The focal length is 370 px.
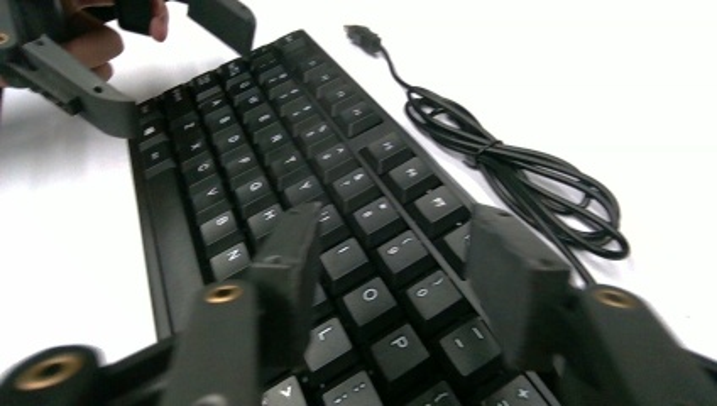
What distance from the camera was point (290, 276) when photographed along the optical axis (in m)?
0.069

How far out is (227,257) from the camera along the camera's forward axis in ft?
0.472

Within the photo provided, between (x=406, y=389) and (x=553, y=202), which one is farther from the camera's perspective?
(x=553, y=202)

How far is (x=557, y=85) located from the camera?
0.195m

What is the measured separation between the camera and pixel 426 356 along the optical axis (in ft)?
0.355

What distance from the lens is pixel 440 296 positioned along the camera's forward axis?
11.8 cm

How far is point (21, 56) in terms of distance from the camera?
0.163 m

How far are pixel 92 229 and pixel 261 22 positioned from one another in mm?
204

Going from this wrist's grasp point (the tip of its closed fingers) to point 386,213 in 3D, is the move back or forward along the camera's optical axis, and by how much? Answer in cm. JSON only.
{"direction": "forward", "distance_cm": 2.8}

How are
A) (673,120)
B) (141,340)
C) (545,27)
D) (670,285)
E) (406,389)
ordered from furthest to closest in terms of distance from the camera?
1. (545,27)
2. (673,120)
3. (141,340)
4. (670,285)
5. (406,389)

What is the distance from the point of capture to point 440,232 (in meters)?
0.134

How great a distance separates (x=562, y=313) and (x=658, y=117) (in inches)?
6.26

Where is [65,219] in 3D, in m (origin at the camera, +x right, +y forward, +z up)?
(-0.160, 0.199, -0.008)

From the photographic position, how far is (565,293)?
0.224 ft

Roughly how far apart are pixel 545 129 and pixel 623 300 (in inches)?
5.34

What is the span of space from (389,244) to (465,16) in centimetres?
19.8

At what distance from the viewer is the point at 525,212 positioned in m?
0.149

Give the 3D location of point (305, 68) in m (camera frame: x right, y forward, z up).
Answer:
(-0.030, 0.210, 0.078)

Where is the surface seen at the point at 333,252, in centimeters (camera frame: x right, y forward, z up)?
(-0.9, 13.5, -1.8)

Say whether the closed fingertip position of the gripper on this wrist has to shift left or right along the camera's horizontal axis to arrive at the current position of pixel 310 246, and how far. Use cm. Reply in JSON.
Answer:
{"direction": "left", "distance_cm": 1.9}

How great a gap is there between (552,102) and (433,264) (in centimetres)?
12.1

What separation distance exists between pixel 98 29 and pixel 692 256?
0.983 feet

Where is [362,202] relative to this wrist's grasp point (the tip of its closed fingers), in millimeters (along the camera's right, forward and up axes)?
(-7, 35, 9)

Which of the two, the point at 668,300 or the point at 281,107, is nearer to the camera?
the point at 668,300

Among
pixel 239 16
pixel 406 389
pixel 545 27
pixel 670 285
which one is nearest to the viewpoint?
pixel 406 389

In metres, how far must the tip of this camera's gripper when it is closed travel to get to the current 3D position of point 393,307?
0.026

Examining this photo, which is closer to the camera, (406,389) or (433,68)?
(406,389)
